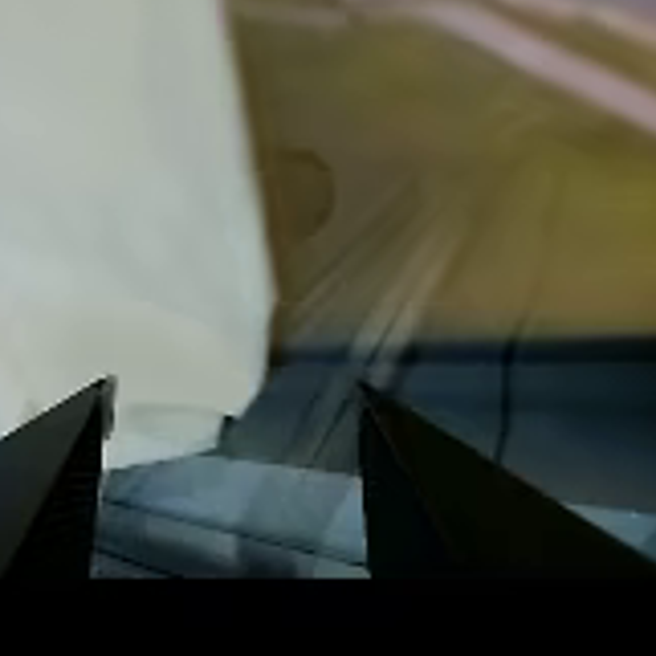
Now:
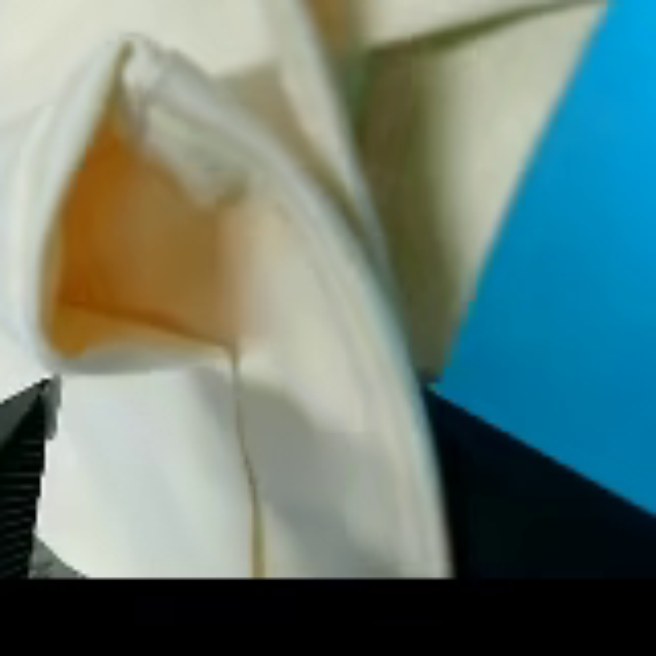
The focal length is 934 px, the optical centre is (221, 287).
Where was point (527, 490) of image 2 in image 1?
on the gripper
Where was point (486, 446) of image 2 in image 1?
on the gripper
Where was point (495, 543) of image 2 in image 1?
on the gripper
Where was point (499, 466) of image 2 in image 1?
on the gripper
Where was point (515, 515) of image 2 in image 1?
on the gripper
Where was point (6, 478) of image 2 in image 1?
on the gripper
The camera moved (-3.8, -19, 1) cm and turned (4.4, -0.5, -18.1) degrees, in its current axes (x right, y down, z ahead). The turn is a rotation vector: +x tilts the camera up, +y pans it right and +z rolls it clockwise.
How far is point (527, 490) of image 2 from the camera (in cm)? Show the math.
Match in image 1: it moves with the camera, so can't triangulate
Estimated depth ≈ 14.7 cm
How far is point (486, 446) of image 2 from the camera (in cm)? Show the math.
Match in image 1: it moves with the camera, so can't triangulate
Estimated depth ≈ 16.5 cm
